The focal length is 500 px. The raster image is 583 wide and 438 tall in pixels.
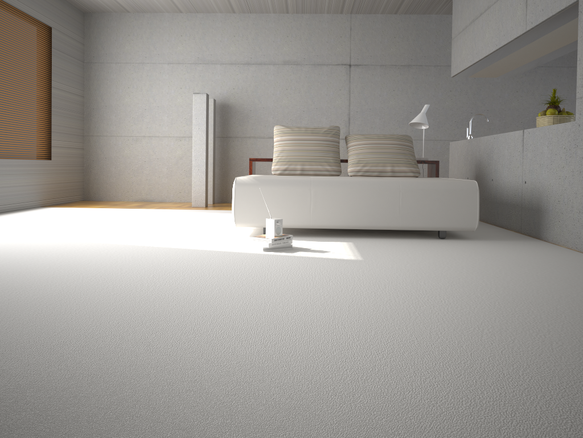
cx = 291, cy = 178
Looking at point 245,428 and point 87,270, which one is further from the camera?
point 87,270

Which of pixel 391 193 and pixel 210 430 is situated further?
pixel 391 193

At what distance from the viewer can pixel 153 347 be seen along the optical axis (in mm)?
1713

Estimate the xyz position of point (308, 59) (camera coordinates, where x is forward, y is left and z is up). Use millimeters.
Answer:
(8328, -278, 1967)

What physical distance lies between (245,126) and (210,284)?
5925 millimetres

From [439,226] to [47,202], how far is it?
5.64 m

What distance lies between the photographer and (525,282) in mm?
2797

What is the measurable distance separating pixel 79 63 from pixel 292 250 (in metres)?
6.20

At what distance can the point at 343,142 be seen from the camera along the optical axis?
8.34 metres

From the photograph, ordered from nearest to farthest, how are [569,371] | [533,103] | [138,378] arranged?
[138,378] → [569,371] → [533,103]

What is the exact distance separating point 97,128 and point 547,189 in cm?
689

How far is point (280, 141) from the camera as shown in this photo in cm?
585

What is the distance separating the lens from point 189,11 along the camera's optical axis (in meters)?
8.28

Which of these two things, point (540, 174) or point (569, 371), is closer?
point (569, 371)

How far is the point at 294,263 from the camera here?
3227 mm

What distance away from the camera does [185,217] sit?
19.6ft

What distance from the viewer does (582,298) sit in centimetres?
245

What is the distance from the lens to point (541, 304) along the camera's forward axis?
2338mm

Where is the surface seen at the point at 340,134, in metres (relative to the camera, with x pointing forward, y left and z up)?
(8.34, -0.82, 0.73)

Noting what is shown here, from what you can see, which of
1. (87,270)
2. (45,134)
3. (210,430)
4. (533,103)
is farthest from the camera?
(533,103)

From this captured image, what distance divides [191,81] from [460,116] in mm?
4500

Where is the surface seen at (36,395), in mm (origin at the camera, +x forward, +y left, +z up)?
(1348, 682, -580)

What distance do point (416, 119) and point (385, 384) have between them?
4.97 meters
